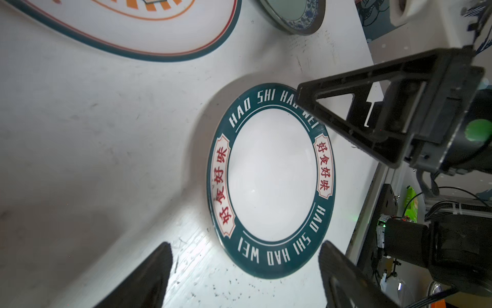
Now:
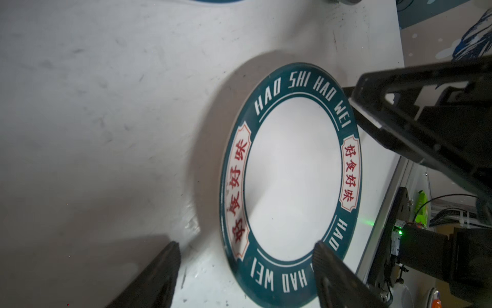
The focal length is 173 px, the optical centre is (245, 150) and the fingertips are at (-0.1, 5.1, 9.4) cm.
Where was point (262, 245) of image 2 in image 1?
[247, 228]
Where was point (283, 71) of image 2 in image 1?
[250, 92]
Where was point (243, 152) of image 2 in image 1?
[224, 156]
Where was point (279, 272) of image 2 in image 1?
[264, 250]
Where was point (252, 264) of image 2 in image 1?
[239, 242]
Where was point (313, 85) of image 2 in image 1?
[279, 98]
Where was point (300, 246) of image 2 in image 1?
[282, 229]
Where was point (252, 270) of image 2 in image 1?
[238, 246]
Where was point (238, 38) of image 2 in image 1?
[211, 77]
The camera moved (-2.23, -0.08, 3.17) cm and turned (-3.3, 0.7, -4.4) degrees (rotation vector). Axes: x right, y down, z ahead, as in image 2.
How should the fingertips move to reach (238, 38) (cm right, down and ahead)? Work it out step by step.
In image 1: (211, 77)
Lens distortion: small
With the camera's turn undone = (211, 77) rotated by (3.3, -0.7, 4.4) degrees = (214, 62)
Parallax in x = 214 - 238 = -24 px
Pixels from centre = 214 - 245 = -31 px
Depth = (focal length * move right - pixels from centre * move ahead) / parallax = (173 * (-2.23) - (-31) * 3.17) / (-24) = (-385.79 - (-98.27)) / (-24) = -287.52 / (-24) = 12.0 cm
Right of the camera ~ -0.4 cm
Down from the camera ~ -7.2 cm
From the fingertips = (right, down, depth) - fingertips = (-0.4, -7.2, 12.0) - (-0.1, 5.1, 9.4) = (-0.3, -12.3, 2.6) cm
Is that point where the fingertips would close? no
